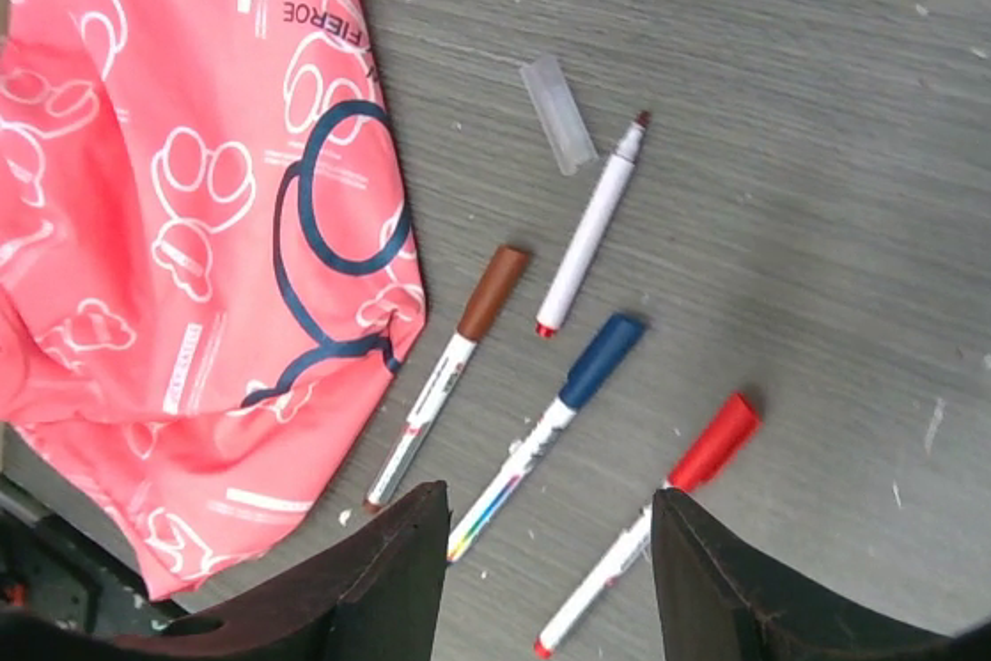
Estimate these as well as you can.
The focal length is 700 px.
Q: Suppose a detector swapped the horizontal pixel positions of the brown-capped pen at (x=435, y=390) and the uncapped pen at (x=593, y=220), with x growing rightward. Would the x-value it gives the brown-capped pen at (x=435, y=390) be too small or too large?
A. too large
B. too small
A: A. too large
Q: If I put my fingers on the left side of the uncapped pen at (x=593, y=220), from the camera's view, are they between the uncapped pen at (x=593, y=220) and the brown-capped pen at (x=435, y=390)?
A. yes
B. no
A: A. yes
